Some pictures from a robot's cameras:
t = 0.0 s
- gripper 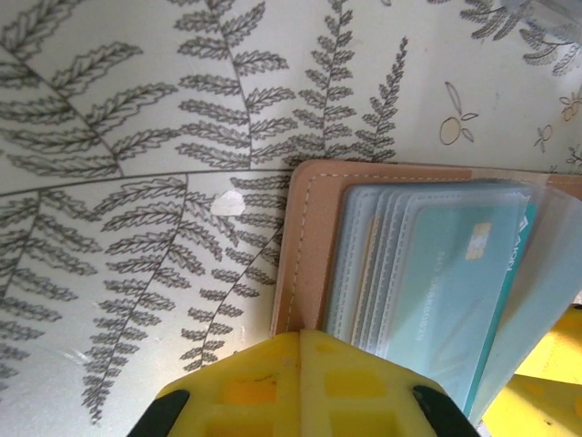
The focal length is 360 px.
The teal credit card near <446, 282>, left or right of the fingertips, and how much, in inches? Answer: Right by 1.6 in
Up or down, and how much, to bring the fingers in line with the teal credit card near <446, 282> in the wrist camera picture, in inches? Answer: Up by 0.5 in
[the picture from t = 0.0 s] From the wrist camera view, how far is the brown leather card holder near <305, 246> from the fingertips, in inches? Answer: 1.2 in
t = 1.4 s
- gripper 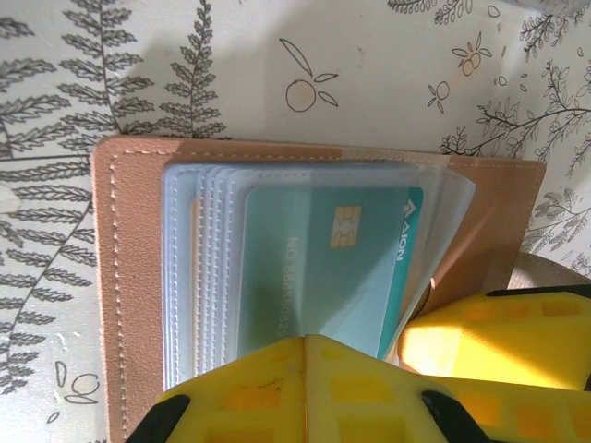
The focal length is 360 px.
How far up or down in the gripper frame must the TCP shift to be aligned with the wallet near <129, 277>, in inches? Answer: Up by 1.0 in
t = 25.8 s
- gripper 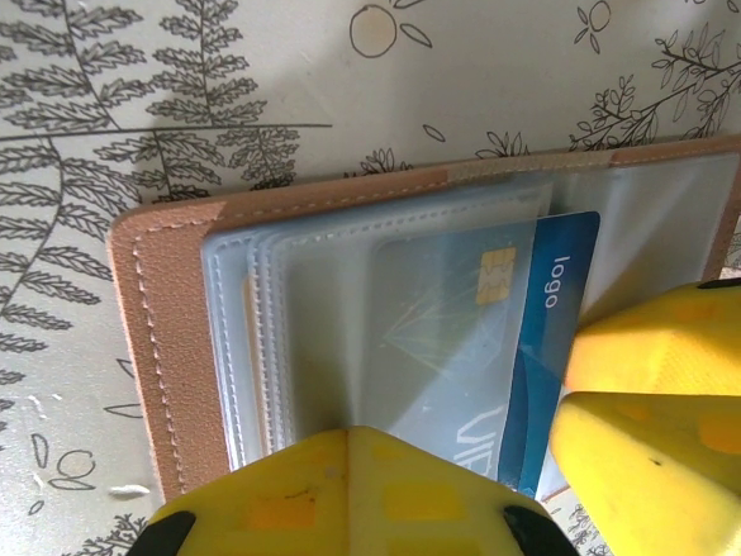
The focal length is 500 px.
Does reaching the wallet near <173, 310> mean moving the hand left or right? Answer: Left
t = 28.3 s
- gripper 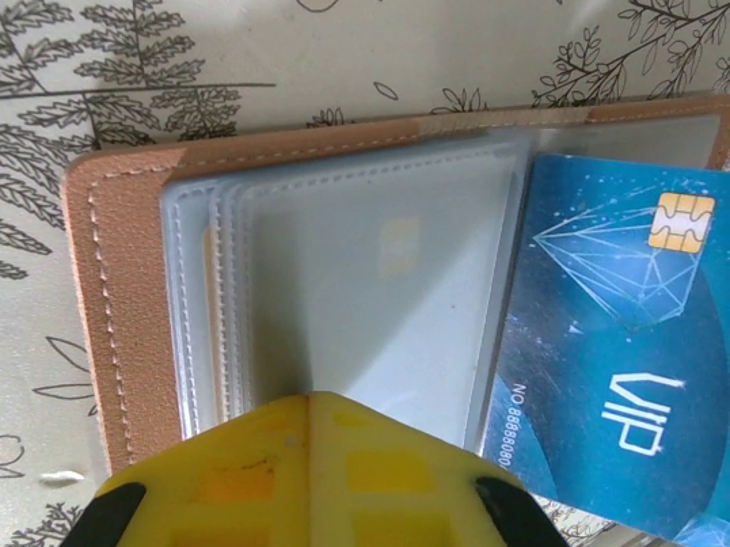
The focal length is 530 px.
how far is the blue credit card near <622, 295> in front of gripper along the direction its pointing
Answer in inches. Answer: 0.4 in
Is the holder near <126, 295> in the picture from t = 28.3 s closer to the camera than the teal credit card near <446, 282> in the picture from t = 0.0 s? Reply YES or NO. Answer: YES
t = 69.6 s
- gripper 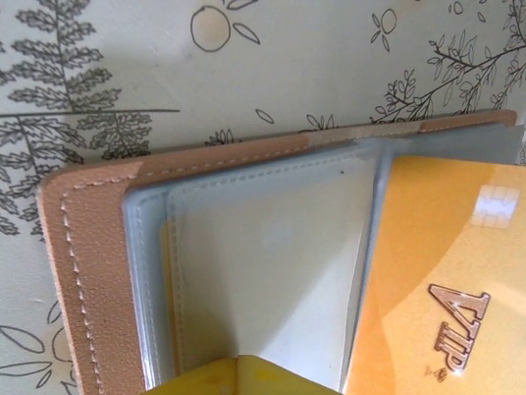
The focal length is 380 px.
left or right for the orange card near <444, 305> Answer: Right
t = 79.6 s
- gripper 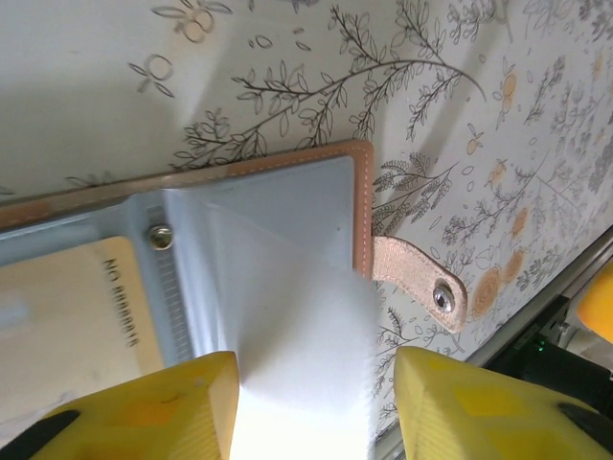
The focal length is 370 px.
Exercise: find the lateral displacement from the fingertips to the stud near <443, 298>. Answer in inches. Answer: Right by 1.8 in
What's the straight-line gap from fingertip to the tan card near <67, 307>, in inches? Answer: 2.3 in
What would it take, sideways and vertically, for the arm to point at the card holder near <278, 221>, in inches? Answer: Left by 0.5 in, up by 0.9 in
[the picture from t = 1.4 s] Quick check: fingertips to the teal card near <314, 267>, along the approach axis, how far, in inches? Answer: 0.4 in
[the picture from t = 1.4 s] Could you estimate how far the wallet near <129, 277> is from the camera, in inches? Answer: 3.2 in
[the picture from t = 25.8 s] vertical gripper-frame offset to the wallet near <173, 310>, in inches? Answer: Up by 1.3 in
